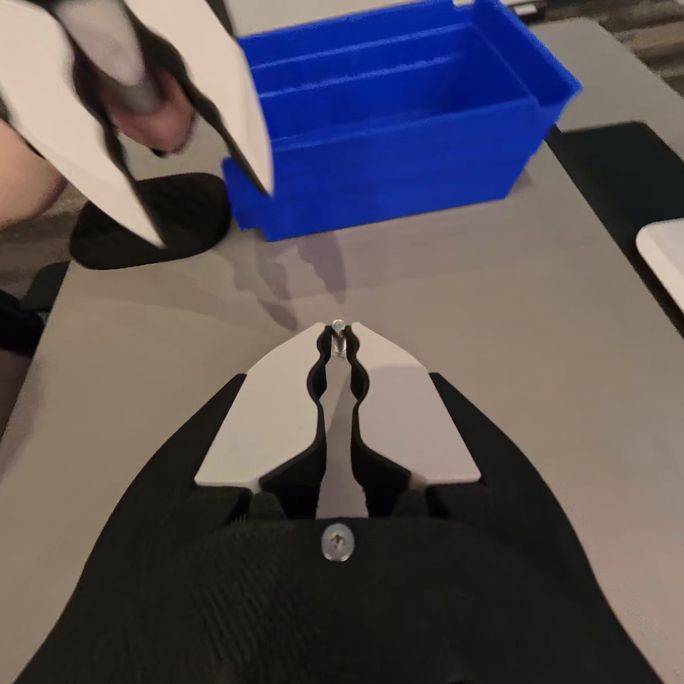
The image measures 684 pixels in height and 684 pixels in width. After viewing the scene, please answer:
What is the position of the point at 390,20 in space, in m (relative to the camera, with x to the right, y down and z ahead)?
(0.053, -0.352, 0.314)

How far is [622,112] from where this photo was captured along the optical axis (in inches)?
13.92

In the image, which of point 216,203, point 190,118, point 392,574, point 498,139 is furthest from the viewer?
point 216,203

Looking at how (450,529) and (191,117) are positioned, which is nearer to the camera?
(450,529)

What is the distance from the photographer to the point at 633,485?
0.630ft

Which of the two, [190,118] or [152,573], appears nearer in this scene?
[152,573]

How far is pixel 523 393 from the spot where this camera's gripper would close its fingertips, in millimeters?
171

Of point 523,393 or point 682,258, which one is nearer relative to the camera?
point 523,393

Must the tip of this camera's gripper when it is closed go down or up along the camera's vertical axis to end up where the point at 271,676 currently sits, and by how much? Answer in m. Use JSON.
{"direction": "down", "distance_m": 0.050}

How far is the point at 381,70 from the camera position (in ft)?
1.145

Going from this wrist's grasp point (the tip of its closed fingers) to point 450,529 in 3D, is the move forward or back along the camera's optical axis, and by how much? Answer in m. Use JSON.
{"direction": "back", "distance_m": 0.093}

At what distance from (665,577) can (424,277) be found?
10.11 inches

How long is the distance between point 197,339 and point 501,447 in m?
0.271

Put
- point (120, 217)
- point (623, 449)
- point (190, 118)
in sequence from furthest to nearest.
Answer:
1. point (623, 449)
2. point (190, 118)
3. point (120, 217)

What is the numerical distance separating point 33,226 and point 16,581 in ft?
6.821

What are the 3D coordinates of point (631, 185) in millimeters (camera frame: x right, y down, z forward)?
(306, -166, 304)

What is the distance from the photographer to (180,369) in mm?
263

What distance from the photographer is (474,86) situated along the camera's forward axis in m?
0.334

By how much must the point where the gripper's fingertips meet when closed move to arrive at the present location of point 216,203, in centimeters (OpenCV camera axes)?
(-14.3, -15.2, 18.3)

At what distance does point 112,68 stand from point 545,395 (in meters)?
0.326

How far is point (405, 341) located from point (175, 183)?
13.27 inches

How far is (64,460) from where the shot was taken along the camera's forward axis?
23.7cm

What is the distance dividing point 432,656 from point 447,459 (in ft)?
0.118

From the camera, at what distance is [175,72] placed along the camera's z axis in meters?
0.120

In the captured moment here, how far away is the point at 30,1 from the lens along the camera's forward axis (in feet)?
0.336

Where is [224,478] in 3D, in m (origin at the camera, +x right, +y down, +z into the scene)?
(-0.026, 0.031, 0.064)

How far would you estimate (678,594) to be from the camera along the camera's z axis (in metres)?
0.168
